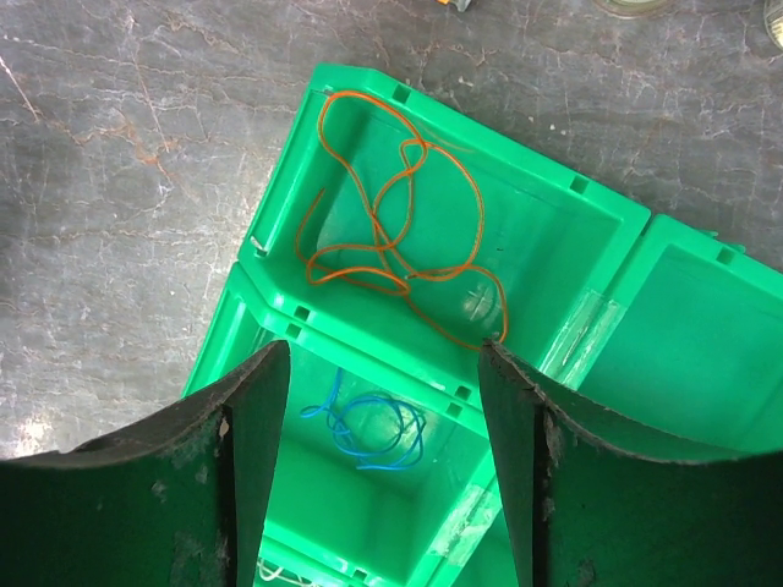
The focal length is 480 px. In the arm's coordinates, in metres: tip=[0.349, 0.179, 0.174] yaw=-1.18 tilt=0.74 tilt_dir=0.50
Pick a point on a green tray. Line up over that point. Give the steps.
Green tray: at (344, 525)
Spot straight below the gripper: (407, 286)
Offset right in the image: about -0.035 m
Offset up in the image: about -0.136 m
Image right, in the arm's axes = (cos(yaw), sin(yaw)) = (cos(-1.18), sin(-1.18)) = (0.381, -0.925)
Image up, in the arm's axes = (-sin(yaw), cos(yaw)) = (0.925, 0.381)
Move = offset right * image right + offset up * image up = -0.035 * (0.381, -0.925) + (-0.136) * (0.925, 0.381) = (-0.139, -0.019) m
Goal = tip + move = (0.349, 0.179) + (-0.139, -0.019) = (0.210, 0.160) m
Length of the move = sqrt((-0.139)^2 + (-0.019)^2) = 0.140 m
Lined up before moving (within 0.02 m)? 0.140 >= 0.02, so no
